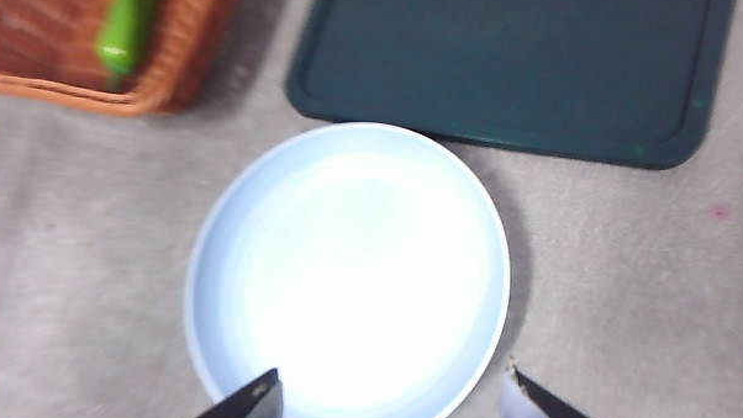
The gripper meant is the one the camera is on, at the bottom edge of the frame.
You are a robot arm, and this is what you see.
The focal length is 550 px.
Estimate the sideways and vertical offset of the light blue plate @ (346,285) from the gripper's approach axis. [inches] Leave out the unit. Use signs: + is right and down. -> -1.1, 2.3
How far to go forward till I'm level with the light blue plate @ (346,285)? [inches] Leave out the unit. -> 8.5
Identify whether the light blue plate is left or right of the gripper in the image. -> left
